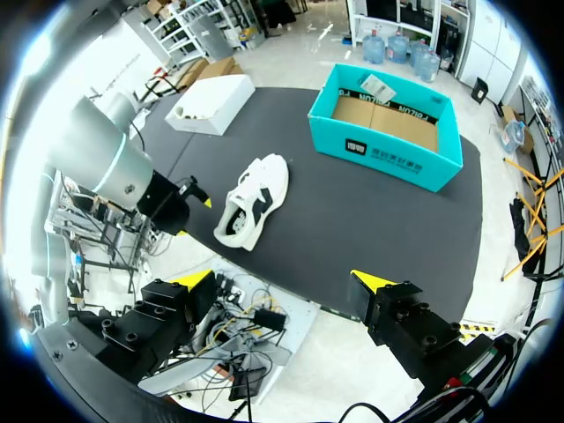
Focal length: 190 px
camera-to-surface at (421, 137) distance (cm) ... 46.5
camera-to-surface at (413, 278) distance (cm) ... 37.4
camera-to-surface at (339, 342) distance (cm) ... 95.2
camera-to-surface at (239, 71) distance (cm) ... 193.5
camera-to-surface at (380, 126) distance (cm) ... 51.6
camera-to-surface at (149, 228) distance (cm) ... 164.7
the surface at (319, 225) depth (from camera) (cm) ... 48.6
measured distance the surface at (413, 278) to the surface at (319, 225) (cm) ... 30.2
